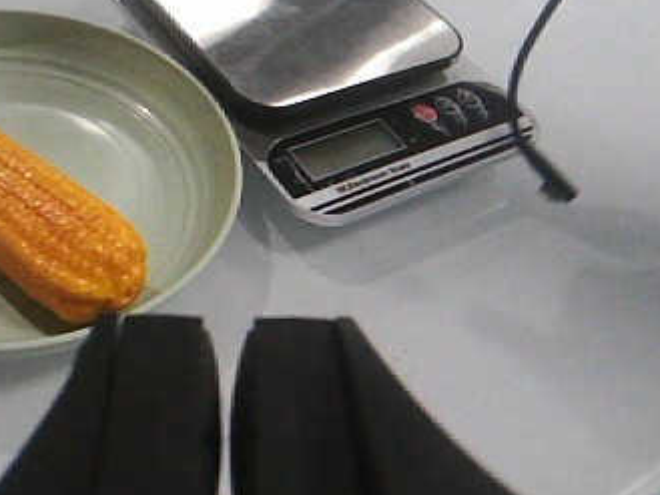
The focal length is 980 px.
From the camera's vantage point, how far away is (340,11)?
493 millimetres

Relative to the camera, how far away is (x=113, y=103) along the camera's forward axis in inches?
17.85

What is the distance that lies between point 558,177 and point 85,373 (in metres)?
0.43

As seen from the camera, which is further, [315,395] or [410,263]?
[410,263]

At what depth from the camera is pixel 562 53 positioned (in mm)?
579

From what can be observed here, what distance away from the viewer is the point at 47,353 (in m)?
0.34

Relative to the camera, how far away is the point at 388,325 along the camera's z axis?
414 millimetres

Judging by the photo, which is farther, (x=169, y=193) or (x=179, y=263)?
(x=169, y=193)

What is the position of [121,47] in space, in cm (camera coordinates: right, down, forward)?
(-9.9, -9.5, 45.4)

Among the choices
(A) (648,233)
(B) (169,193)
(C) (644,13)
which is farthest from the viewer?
(C) (644,13)

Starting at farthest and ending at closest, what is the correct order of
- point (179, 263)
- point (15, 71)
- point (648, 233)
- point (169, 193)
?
1. point (648, 233)
2. point (15, 71)
3. point (169, 193)
4. point (179, 263)

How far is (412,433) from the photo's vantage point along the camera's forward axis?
0.09 m

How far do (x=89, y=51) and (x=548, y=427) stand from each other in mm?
263

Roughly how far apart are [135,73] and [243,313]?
5.27 inches

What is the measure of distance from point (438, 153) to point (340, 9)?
9.6 cm

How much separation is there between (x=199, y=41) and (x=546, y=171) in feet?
0.60

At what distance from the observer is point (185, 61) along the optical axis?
0.46m

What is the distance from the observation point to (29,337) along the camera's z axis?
0.36m

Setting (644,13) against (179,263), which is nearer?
(179,263)

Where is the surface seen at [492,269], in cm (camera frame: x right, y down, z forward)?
(7.2, 0.9, 45.0)

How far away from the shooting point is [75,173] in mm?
422

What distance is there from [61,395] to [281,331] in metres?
0.03

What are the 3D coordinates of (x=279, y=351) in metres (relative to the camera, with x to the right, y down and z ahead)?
(-0.005, 0.011, 0.107)
